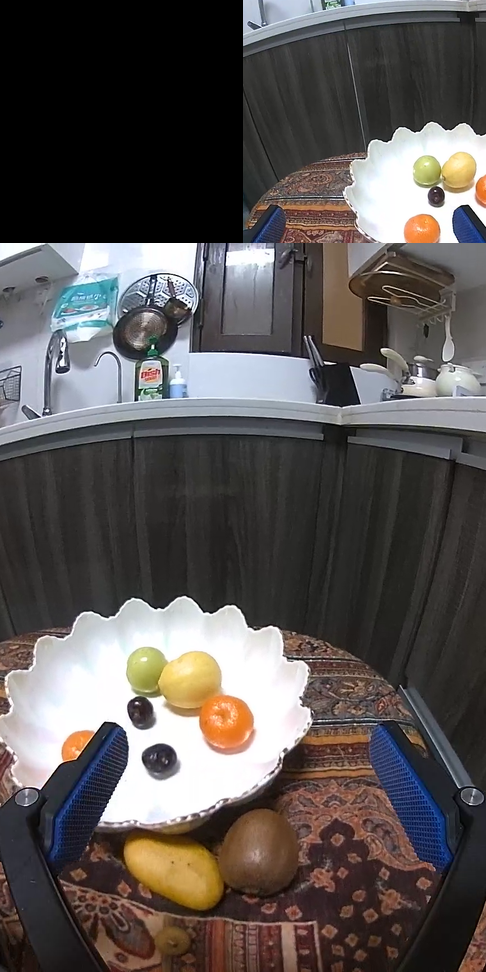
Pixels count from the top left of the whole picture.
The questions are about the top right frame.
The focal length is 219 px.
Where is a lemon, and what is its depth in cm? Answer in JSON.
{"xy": [458, 169], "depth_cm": 31.2}
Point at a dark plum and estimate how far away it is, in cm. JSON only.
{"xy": [436, 196], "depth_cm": 30.4}
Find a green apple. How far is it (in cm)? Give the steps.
Pixel: (426, 170)
Opposite edges: (426, 155), (426, 187)
Apparent size = 187 - 155 = 32 px
Real size ≈ 5.2 cm
Depth = focal length * real size / apparent size = 219 * 5.2 / 32 = 35.6 cm
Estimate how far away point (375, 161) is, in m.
0.37
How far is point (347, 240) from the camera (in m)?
0.29
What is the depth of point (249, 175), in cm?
86.2
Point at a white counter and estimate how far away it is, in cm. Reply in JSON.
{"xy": [371, 11], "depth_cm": 58.8}
